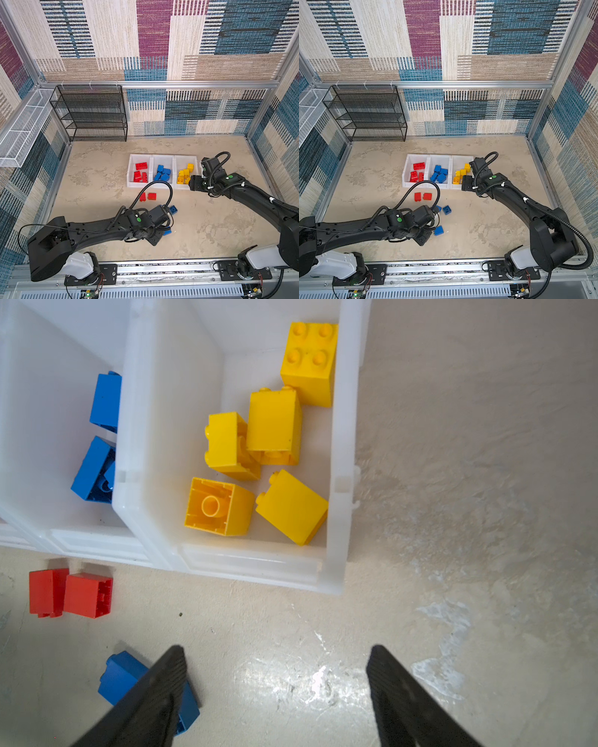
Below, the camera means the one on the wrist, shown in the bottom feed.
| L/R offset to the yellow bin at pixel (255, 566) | 11 mm to the left |
